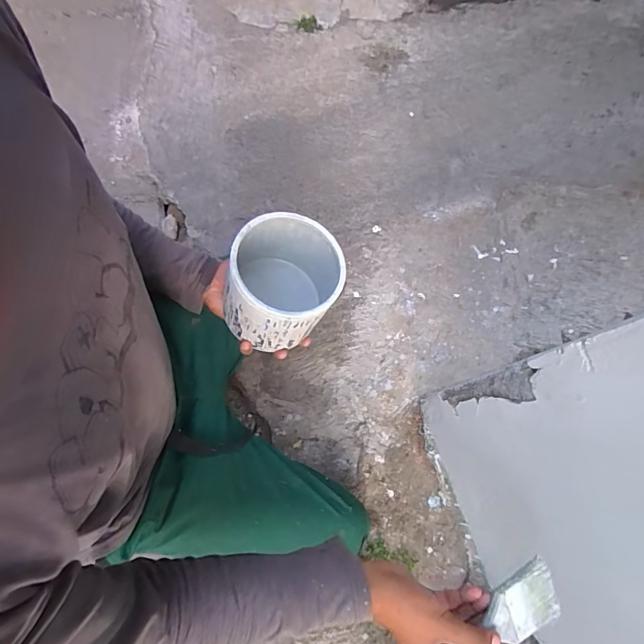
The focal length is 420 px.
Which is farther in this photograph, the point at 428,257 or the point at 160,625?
the point at 428,257

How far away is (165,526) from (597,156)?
1175mm

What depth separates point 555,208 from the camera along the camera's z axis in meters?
0.949

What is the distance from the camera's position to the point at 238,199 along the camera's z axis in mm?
963

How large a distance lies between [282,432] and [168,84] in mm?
914

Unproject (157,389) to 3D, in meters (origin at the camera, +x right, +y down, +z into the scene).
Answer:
(-0.173, 0.071, 0.440)

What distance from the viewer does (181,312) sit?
593mm

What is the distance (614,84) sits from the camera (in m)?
1.071

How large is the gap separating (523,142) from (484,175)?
146 mm

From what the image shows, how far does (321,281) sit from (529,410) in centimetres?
30.6

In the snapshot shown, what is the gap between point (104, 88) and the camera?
1100 mm

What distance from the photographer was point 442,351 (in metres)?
0.833

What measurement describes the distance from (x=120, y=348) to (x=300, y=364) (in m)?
0.516

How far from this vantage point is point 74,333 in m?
0.276

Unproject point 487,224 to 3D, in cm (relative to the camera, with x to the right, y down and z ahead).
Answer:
(36.7, -21.7, 92.9)

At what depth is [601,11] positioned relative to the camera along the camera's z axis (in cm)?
114.5

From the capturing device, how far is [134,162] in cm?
103.5

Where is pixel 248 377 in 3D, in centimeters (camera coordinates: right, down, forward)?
(-14.6, 11.2, 83.7)

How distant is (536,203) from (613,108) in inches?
14.88

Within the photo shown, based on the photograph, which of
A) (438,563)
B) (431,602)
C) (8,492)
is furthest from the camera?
(438,563)

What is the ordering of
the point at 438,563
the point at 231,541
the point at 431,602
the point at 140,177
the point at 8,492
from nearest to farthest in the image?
1. the point at 8,492
2. the point at 431,602
3. the point at 231,541
4. the point at 438,563
5. the point at 140,177

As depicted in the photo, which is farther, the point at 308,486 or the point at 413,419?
the point at 413,419
